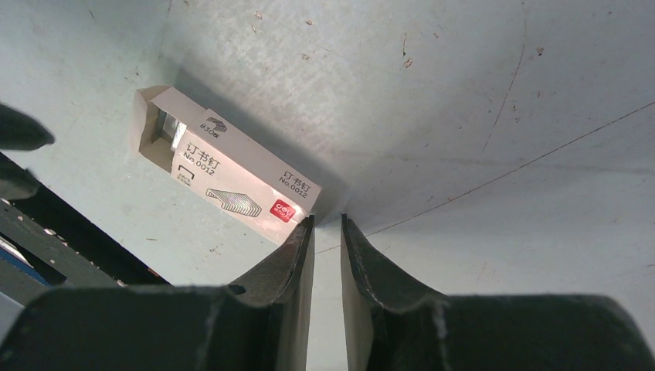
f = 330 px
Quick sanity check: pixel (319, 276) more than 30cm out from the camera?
nope
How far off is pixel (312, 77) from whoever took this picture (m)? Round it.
roughly 0.11m
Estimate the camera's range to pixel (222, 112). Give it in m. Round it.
roughly 0.13m
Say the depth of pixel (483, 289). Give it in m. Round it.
roughly 0.15m
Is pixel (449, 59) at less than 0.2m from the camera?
yep
